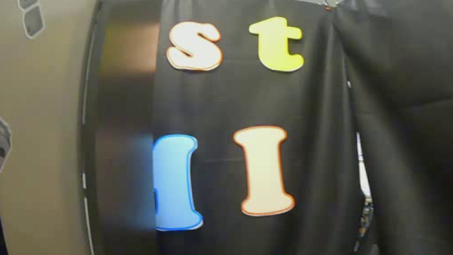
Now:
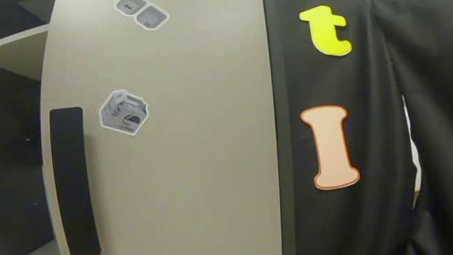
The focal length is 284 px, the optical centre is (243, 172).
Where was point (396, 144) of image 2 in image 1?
[343, 169]
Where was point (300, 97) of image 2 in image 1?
[237, 116]
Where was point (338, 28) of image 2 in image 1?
[292, 41]
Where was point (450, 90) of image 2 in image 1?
[402, 109]
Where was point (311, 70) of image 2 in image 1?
[252, 87]
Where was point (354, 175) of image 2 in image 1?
[288, 202]
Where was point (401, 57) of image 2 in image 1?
[356, 72]
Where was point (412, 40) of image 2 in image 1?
[367, 54]
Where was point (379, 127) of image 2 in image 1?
[326, 150]
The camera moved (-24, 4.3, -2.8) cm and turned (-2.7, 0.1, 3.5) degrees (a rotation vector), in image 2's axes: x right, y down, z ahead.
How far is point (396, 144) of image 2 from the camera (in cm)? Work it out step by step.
In image 1: (343, 169)
Lens distortion: too large to triangulate
Depth by eye ~ 95.7 cm
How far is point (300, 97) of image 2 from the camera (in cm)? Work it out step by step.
In image 1: (237, 116)
Lens distortion: too large to triangulate
Depth by eye ~ 93.7 cm
